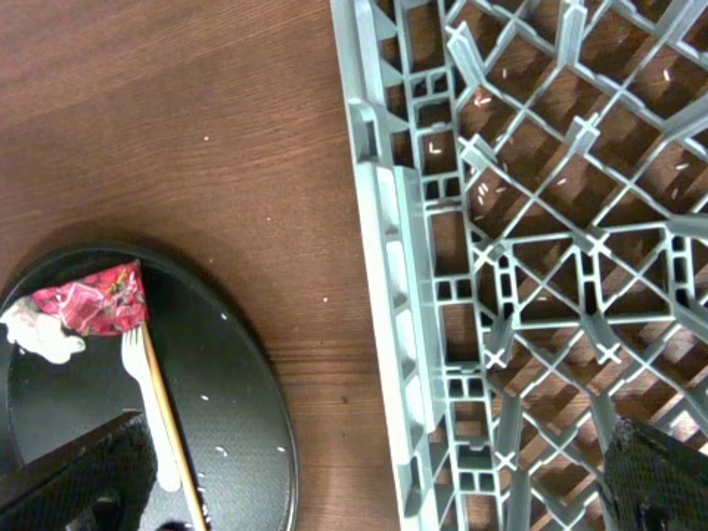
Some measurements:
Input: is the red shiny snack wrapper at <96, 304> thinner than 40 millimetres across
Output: No.
